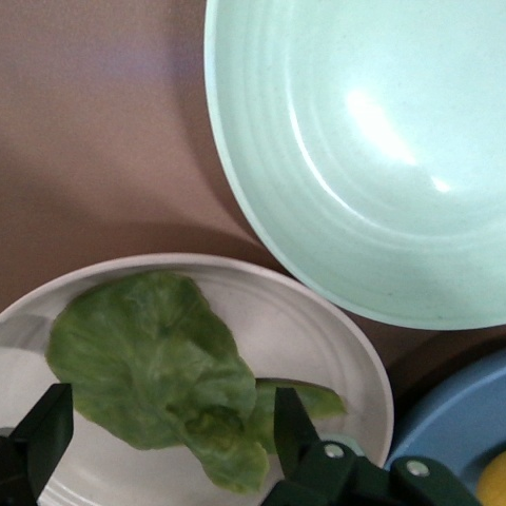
Q: If you guide a person facing the camera toward the green lettuce leaf near (x=159, y=369) by clock directions, with 12 straight ahead, is it closer to 3 o'clock or 9 o'clock? Return JSON.
A: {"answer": "3 o'clock"}
Q: Going by the picture, should the green lettuce leaf near (x=159, y=369) be shifted left or right to make it less off-centre? Return JSON.
A: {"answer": "right"}
